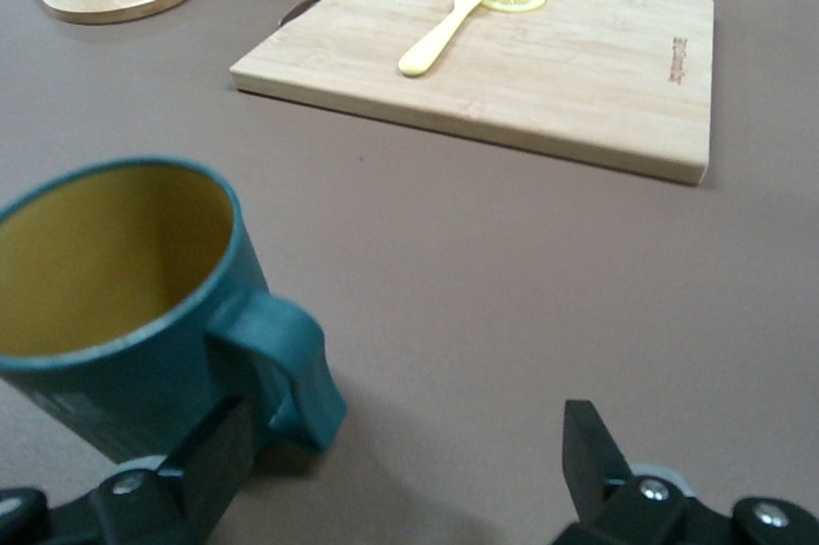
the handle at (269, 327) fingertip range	5.4 centimeters
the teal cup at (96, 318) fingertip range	12.9 centimeters
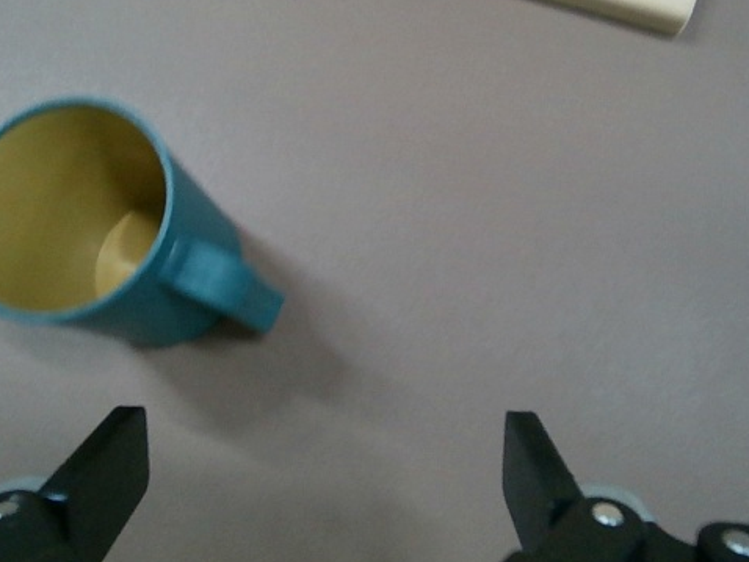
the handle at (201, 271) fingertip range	7.6 centimeters
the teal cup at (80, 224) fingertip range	17.1 centimeters
